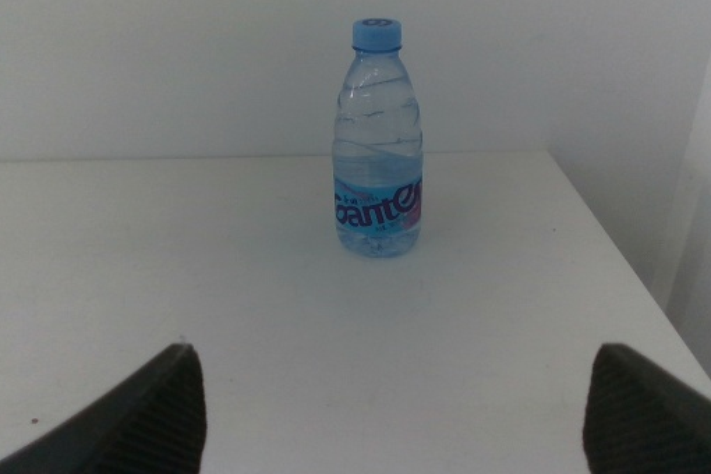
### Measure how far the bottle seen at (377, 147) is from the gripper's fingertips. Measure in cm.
Approximately 31.3 cm.

